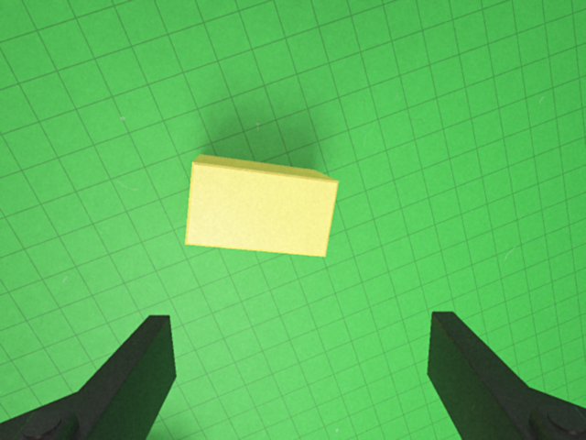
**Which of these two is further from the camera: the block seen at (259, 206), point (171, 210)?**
point (171, 210)

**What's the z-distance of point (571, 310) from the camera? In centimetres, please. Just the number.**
32.6

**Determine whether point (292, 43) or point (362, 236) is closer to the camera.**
point (292, 43)

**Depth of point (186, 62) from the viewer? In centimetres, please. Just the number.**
22.6

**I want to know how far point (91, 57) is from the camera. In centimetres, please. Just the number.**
21.6

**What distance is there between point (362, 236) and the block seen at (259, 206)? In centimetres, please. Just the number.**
10.7

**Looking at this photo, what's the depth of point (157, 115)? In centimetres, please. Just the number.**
23.0

